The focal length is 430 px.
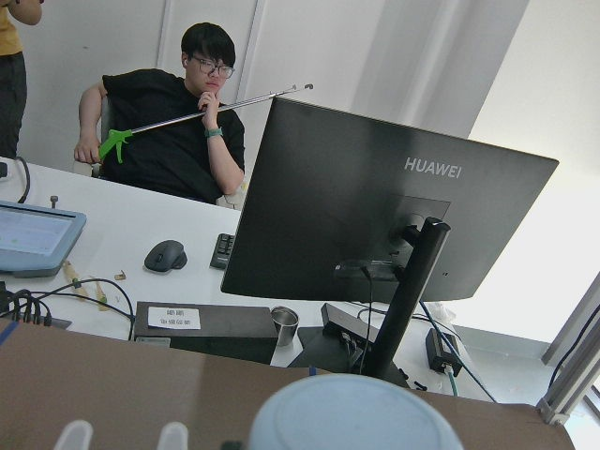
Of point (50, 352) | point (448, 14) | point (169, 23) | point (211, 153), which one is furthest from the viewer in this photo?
point (169, 23)

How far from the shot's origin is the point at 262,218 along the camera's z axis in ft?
2.015

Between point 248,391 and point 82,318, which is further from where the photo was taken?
point 82,318

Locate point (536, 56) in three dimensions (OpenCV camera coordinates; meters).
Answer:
(0.890, -0.631, 1.633)

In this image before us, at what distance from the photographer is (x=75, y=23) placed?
2.093 meters

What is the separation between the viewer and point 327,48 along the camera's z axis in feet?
7.285

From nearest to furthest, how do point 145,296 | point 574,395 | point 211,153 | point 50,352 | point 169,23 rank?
point 50,352, point 574,395, point 145,296, point 211,153, point 169,23

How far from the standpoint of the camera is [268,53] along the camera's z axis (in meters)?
2.210

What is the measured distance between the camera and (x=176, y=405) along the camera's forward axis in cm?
51.4

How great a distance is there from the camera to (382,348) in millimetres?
700

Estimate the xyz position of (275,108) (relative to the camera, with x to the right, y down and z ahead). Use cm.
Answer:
(-3.2, -14.2, 53.5)

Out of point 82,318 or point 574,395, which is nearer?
point 574,395

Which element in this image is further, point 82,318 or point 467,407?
point 82,318

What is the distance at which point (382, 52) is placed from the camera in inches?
88.10

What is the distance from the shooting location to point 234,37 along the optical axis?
7.104ft

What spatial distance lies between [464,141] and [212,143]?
108.8cm

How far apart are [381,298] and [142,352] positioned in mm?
410

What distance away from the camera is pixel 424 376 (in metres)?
0.830

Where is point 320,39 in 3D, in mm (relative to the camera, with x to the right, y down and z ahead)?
(96, -933, 2200)

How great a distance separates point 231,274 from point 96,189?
0.654 metres

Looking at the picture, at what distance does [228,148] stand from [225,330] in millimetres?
1092

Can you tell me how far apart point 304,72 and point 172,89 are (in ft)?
2.834

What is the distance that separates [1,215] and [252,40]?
161.7 centimetres
